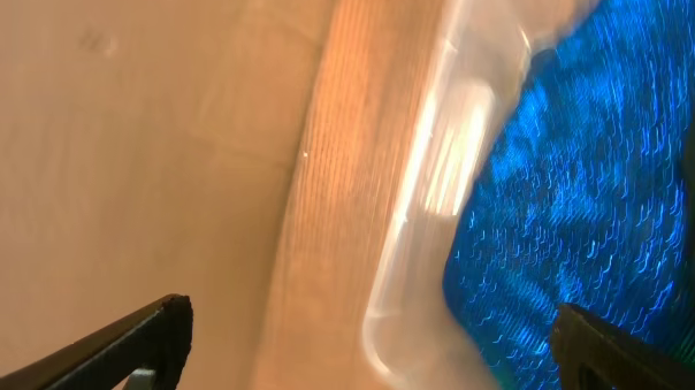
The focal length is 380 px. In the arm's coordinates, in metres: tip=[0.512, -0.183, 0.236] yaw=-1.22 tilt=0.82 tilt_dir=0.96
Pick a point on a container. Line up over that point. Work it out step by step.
Container: at (499, 35)
Where the gripper would land: (485, 285)
Gap right in the image ≈ 0.011 m
Gap up in the image ≈ 0.155 m
Image right, in the arm's axes = (cos(yaw), sin(yaw)) = (cos(-1.22), sin(-1.22)) = (0.344, -0.939)
Image up, in the arm's axes = (-sin(yaw), cos(yaw)) = (0.939, 0.344)
Move = gap right × image right + gap up × image up = 0.011 × (0.344, -0.939) + 0.155 × (0.939, 0.344) = (0.149, 0.043) m
New position = tip + move = (0.512, -0.183) + (0.149, 0.043) = (0.661, -0.140) m
Length of the move = √(0.149² + 0.043²) = 0.155 m
Lined up before moving (within 0.02 m)? 0.155 ≥ 0.02, so no
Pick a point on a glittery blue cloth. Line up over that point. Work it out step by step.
Glittery blue cloth: at (571, 227)
Where the gripper would land: (485, 285)
Gap right in the image ≈ 0.042 m
Gap up in the image ≈ 0.028 m
Image right, in the arm's axes = (cos(yaw), sin(yaw)) = (cos(-1.22), sin(-1.22)) = (0.344, -0.939)
Image up, in the arm's axes = (-sin(yaw), cos(yaw)) = (0.939, 0.344)
Move = gap right × image right + gap up × image up = 0.042 × (0.344, -0.939) + 0.028 × (0.939, 0.344) = (0.041, -0.030) m
New position = tip + move = (0.512, -0.183) + (0.041, -0.030) = (0.553, -0.213) m
Length of the move = √(0.041² + (-0.030)²) = 0.051 m
Lined up before moving (within 0.02 m)? 0.051 ≥ 0.02, so no
